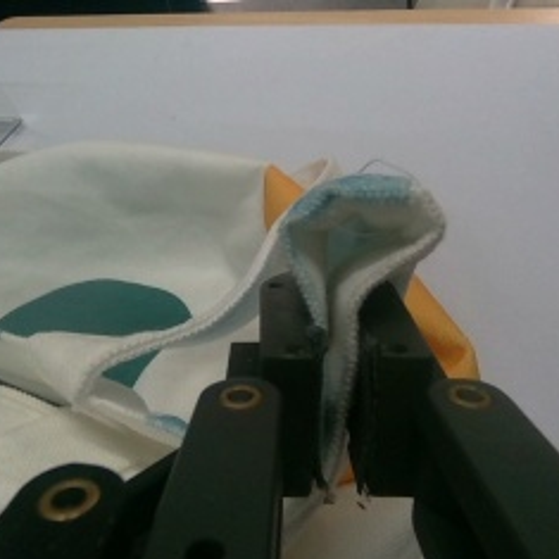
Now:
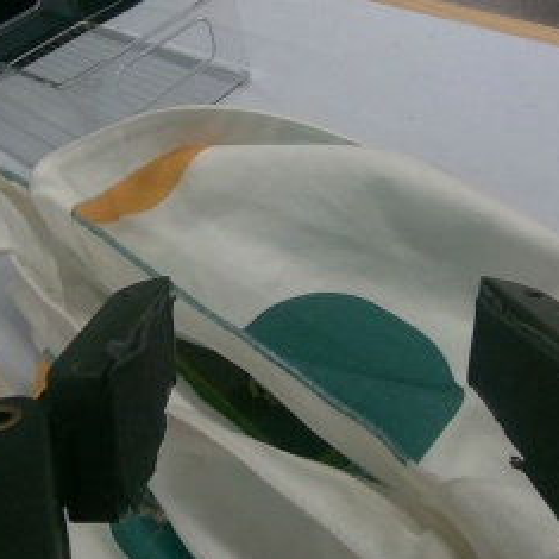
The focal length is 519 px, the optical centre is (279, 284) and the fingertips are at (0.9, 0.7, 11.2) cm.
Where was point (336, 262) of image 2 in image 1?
[77, 255]
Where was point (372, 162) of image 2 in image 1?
[73, 151]
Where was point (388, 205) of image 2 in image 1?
[100, 184]
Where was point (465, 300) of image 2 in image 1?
[195, 249]
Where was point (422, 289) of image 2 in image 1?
[157, 252]
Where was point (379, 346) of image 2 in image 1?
[121, 314]
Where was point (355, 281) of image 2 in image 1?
[99, 266]
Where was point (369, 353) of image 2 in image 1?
[112, 324]
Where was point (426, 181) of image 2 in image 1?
[123, 152]
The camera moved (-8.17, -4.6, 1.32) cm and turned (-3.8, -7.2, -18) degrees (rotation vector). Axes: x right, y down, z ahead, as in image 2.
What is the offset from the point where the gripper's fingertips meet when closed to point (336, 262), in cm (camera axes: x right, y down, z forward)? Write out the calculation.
Match in image 1: (77, 255)
Lens distortion: small
With the camera's turn undone = (77, 255) rotated by (3.8, 7.2, 18) degrees = (170, 173)
Parallax in x = 170 - 336 = -166 px
Pixels from centre = 170 - 279 = -109 px
Depth = (focal length * move right - pixels from centre * move ahead) / parallax = (519 * (-8.17) - (-109) * 1.32) / (-166) = (-4240.23 - (-143.88)) / (-166) = -4096.35 / (-166) = 24.7 cm
Right of the camera = (x - centre x) * depth / focal length = (336 - 279) * 24.7 / 519 = 2.7 cm
Down from the camera = (y - centre y) * depth / focal length = (262 - 284) * 24.7 / 519 = -1.0 cm
From the fingertips = (right, down, depth) - fingertips = (2.7, -1.0, 24.7) - (0.9, 0.7, 11.2) = (1.8, -1.7, 13.5) cm
Is that point where the fingertips would close? no
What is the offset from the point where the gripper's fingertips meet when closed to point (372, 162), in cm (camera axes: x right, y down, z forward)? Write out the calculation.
Match in image 1: (73, 151)
Lens distortion: small
With the camera's turn undone = (73, 151) rotated by (3.8, 7.2, 18) degrees = (195, 73)
Parallax in x = 195 - 372 = -177 px
Pixels from centre = 195 - 279 = -84 px
Depth = (focal length * move right - pixels from centre * move ahead) / parallax = (519 * (-8.17) - (-84) * 1.32) / (-177) = (-4240.23 - (-110.88)) / (-177) = -4129.35 / (-177) = 23.3 cm
Right of the camera = (x - centre x) * depth / focal length = (372 - 279) * 23.3 / 519 = 4.2 cm
Down from the camera = (y - centre y) * depth / focal length = (162 - 284) * 23.3 / 519 = -5.5 cm
From the fingertips = (right, down, depth) - fingertips = (4.2, -5.5, 23.3) - (0.9, 0.7, 11.2) = (3.3, -6.2, 12.1) cm
Is that point where the fingertips would close? no
